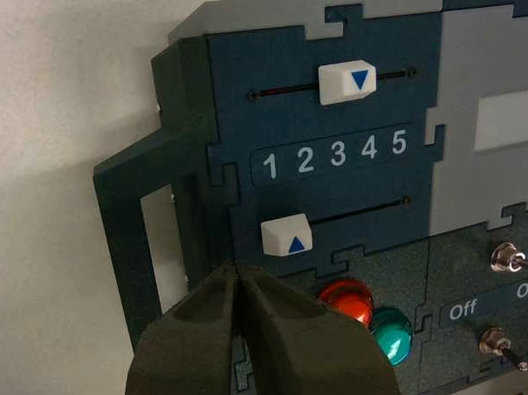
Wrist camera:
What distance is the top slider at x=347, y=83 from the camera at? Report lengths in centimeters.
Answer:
13.1 cm
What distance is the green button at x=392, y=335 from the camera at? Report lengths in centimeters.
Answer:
18.2 cm
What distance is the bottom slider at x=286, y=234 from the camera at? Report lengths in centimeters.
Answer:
14.4 cm
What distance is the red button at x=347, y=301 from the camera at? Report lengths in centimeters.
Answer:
17.0 cm
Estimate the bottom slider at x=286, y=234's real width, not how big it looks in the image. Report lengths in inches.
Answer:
0.8 in
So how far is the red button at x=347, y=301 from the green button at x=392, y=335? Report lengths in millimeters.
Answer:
35 mm
